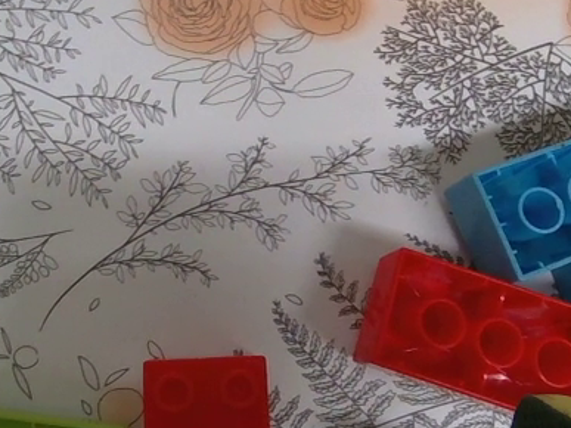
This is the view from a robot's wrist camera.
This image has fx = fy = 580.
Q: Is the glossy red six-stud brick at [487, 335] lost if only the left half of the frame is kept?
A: yes
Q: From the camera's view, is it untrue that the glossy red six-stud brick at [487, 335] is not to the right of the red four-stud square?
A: yes
